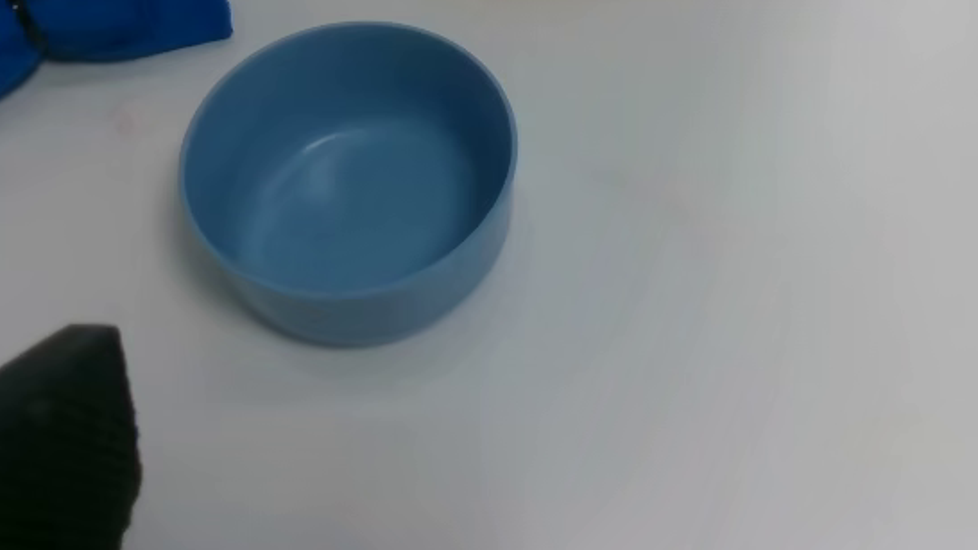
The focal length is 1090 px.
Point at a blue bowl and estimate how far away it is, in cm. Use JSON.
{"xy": [351, 178], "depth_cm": 41.5}
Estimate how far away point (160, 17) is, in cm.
44.3
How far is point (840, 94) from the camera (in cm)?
45.5
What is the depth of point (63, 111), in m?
0.44
